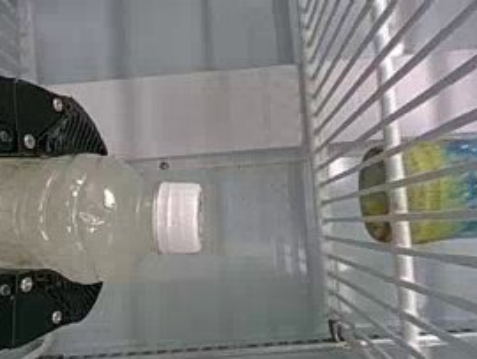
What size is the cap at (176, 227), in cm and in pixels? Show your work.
Real span ≈ 2.8 cm
Edges: (176, 183), (176, 252)
Span in the image = 252 - 183 = 69 px
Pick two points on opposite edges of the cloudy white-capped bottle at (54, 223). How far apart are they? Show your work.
Real span ≈ 4.3 cm
Edges: (54, 158), (54, 271)
Span in the image = 271 - 158 = 113 px
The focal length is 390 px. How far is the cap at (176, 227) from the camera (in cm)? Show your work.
Distance = focal length × real span / span in the image = 390 × 2.8 / 69 = 15.8 cm
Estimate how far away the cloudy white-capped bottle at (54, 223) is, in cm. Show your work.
Distance = focal length × real span / span in the image = 390 × 4.3 / 113 = 14.8 cm
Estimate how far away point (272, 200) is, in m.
0.405
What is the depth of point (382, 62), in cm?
20.8
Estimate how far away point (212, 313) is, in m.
0.400
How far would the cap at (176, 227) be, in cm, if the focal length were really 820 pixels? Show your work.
Distance = focal length × real span / span in the image = 820 × 2.8 / 69 = 33.3 cm
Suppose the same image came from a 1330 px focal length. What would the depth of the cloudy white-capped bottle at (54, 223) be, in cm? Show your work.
Distance = focal length × real span / span in the image = 1330 × 4.3 / 113 = 50.6 cm
